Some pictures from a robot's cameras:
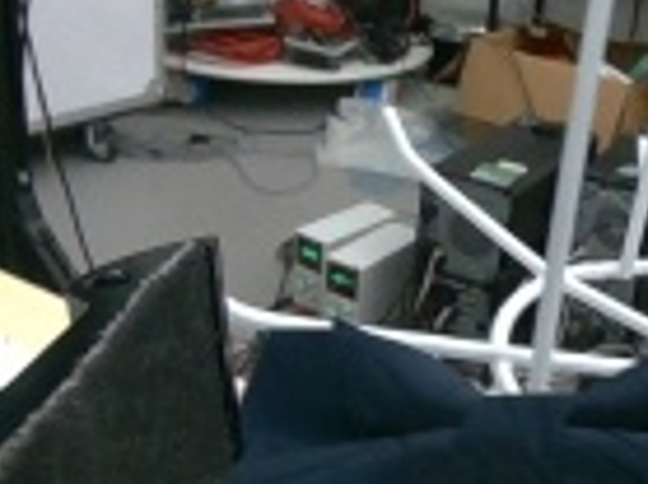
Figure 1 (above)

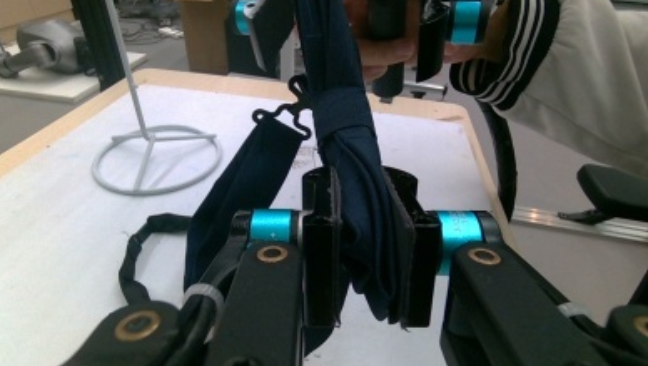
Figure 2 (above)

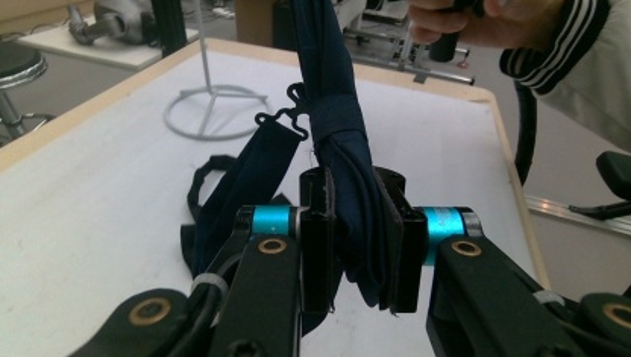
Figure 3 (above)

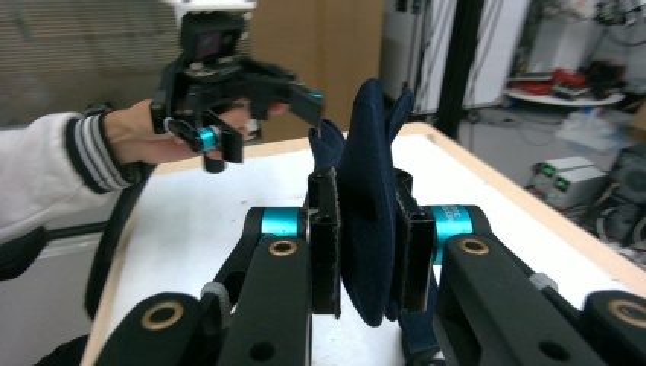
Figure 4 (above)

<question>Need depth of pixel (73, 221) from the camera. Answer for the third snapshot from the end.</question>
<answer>0.33m</answer>
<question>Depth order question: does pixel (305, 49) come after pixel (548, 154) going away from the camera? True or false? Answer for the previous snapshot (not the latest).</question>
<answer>False</answer>
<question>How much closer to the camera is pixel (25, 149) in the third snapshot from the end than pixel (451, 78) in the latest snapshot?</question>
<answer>0.87m</answer>
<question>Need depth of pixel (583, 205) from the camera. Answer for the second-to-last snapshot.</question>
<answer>1.37m</answer>
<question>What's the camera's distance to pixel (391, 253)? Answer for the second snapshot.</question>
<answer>0.09m</answer>
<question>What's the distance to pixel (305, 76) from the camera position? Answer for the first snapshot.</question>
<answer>2.92m</answer>
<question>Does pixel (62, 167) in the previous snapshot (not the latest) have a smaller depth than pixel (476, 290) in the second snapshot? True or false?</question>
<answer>False</answer>
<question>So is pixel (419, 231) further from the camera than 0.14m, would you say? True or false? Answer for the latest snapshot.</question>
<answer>False</answer>
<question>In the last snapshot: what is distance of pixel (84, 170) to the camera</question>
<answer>0.31m</answer>
